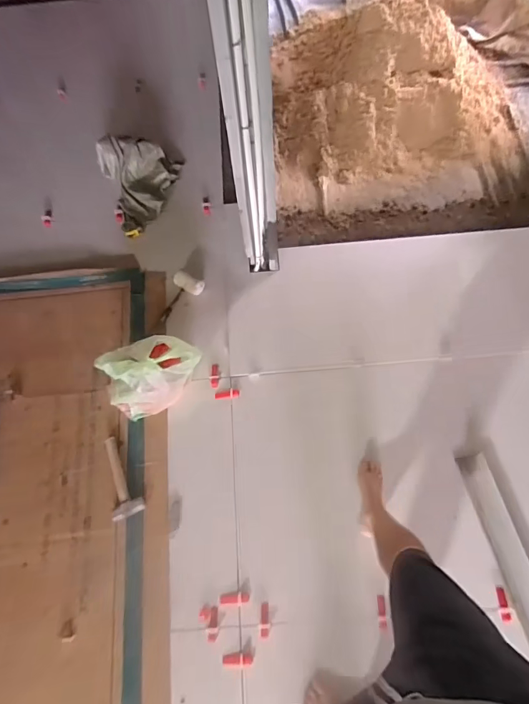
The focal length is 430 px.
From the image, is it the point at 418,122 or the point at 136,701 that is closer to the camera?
the point at 136,701

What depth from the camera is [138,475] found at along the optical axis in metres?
1.359

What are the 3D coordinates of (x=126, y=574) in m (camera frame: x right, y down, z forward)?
(-0.404, 0.654, 1.261)

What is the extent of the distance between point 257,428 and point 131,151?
4.089 ft

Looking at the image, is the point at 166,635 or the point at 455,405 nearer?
the point at 166,635

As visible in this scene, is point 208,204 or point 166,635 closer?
point 166,635

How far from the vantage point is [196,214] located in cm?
176.7

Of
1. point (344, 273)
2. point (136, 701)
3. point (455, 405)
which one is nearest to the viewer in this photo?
point (136, 701)

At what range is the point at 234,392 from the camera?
1444 millimetres

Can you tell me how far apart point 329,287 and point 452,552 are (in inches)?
37.61

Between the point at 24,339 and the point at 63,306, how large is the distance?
18.2 cm

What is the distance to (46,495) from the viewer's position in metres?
1.357

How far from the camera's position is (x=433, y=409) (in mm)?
1384

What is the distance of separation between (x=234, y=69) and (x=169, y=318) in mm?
848

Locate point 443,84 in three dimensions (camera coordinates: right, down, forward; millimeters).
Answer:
(725, -1083, 1734)

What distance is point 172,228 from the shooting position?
1.744 metres

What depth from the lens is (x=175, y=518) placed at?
131.9 cm

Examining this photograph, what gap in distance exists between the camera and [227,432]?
55.29 inches

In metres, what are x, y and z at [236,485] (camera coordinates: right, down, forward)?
(-0.090, 0.421, 1.355)

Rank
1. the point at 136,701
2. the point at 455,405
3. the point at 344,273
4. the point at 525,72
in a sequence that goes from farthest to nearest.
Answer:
the point at 525,72
the point at 344,273
the point at 455,405
the point at 136,701

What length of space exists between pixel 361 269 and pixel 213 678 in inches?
54.34

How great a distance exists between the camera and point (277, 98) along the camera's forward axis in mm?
1895

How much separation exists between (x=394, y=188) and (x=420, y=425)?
3.279ft
